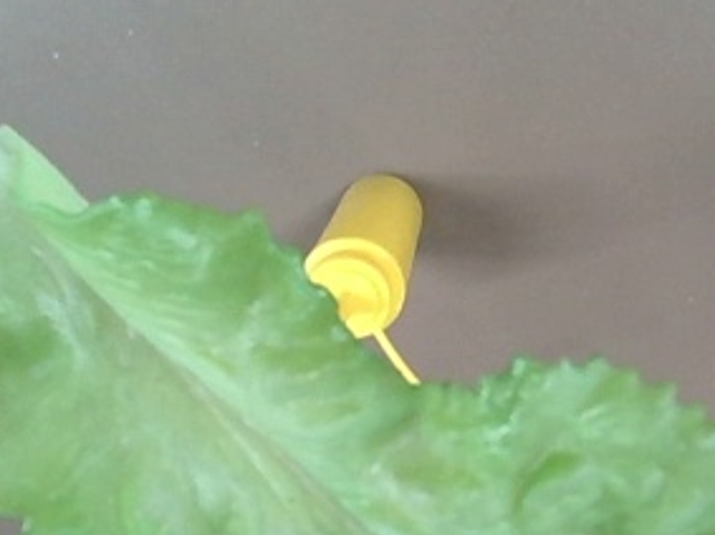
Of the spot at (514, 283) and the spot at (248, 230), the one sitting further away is the spot at (514, 283).
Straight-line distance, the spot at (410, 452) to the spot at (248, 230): 4.1 centimetres.
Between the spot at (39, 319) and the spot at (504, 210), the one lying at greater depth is the spot at (504, 210).
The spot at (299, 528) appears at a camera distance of 15.4 centimetres.
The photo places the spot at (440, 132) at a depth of 56.4 centimetres.
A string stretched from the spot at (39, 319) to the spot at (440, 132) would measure 42.7 centimetres.
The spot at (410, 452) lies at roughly 14.8 centimetres from the camera.
